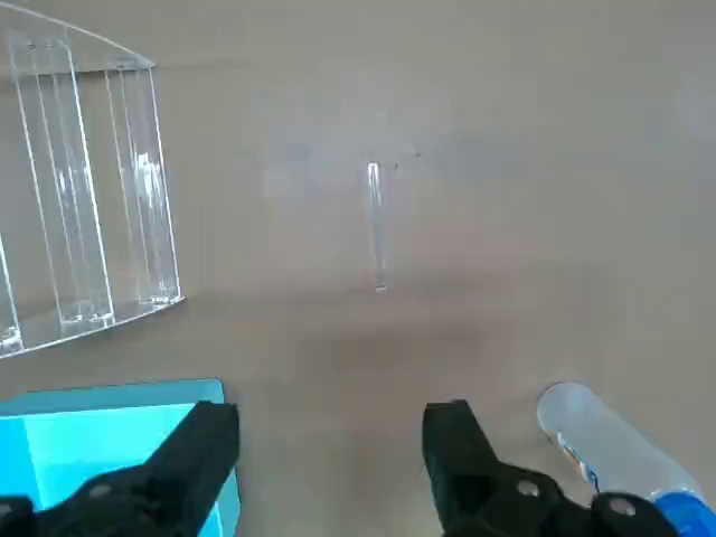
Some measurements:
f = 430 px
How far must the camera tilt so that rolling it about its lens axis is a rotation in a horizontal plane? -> 9°
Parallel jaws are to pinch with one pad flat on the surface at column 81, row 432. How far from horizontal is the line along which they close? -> 89°
